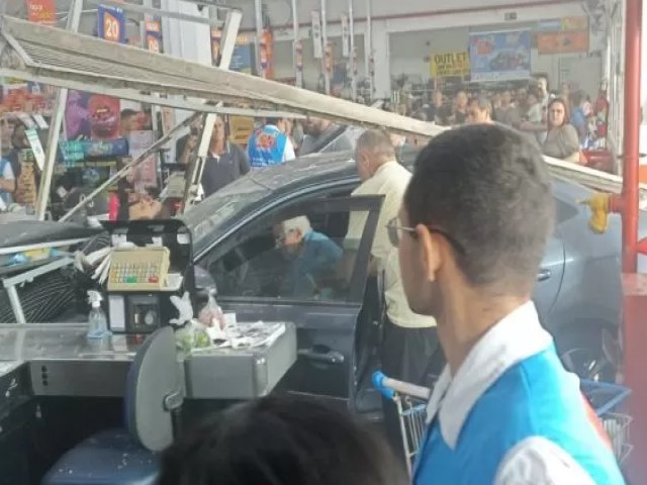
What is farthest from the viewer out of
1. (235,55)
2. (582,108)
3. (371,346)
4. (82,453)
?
(235,55)

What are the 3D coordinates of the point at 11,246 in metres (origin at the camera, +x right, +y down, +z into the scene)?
(-1.32, 0.02, 3.47)

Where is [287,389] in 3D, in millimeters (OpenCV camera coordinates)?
(-151, 619, 3439)

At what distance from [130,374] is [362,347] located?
4.84 feet

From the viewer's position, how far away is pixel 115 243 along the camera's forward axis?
3.14 meters

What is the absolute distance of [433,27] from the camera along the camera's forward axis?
689 inches

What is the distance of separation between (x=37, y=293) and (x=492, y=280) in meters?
2.84

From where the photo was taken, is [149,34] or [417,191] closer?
[417,191]

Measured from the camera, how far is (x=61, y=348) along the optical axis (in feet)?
9.33

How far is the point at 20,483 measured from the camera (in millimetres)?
2799

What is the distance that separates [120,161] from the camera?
1091 cm

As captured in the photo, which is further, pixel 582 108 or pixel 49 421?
pixel 582 108

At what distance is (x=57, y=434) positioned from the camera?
9.80 ft

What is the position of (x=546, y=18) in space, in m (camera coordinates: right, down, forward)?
(4.61, -4.63, 16.89)

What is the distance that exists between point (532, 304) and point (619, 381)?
2451mm

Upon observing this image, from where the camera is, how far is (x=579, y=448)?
3.65 feet

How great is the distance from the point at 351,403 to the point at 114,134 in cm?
888

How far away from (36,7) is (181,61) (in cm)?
823

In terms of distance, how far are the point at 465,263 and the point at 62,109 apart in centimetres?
395

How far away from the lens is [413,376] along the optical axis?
3.71 meters

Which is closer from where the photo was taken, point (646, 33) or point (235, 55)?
point (646, 33)

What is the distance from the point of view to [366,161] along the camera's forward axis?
4.04m

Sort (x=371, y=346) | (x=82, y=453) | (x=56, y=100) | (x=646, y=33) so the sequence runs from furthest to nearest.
(x=646, y=33)
(x=56, y=100)
(x=371, y=346)
(x=82, y=453)
